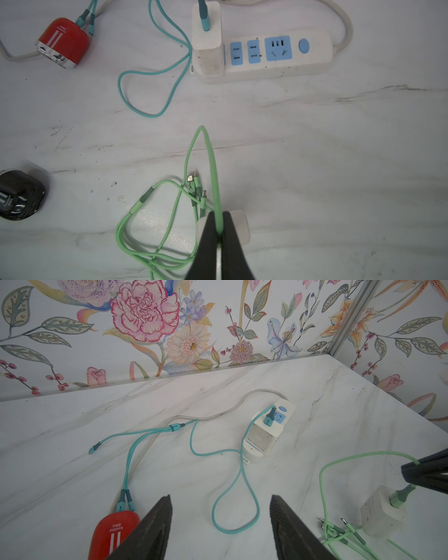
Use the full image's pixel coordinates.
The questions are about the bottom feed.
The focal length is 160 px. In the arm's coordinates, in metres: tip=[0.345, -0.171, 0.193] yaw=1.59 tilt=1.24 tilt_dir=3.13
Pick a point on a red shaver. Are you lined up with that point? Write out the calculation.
Red shaver: pixel (113, 530)
Where the gripper would land, going straight down: (209, 548)
Gap right in the image ≈ -0.123 m
Gap up in the image ≈ 0.011 m
Image right, in the arm's axes = (cos(yaw), sin(yaw)) = (cos(1.59), sin(1.59)) = (-0.019, 1.000)
Image up, in the arm's axes = (-sin(yaw), cos(yaw)) = (-1.000, -0.019)
Move = gap right × image right + gap up × image up = -0.123 × (-0.019, 1.000) + 0.011 × (-1.000, -0.019) = (-0.009, -0.123) m
Target = tip + move = (0.345, -0.171) + (-0.009, -0.123) = (0.336, -0.294) m
Distance to move = √((-0.009)² + (-0.123)²) = 0.123 m
Lined up (within 0.02 m)? 0.123 ≥ 0.02, so no
